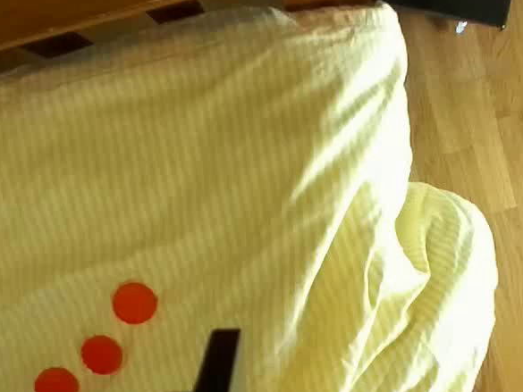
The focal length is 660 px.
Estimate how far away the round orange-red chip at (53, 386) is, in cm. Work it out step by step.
Real size ≈ 3.5 cm
Edge pixels: (34, 386), (78, 386)
Apparent size = 78 - 34 = 44 px
Depth = focal length * real size / apparent size = 660 * 3.5 / 44 = 52.5 cm
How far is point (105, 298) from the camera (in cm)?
50.0
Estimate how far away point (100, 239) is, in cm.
49.3
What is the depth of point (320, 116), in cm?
48.0
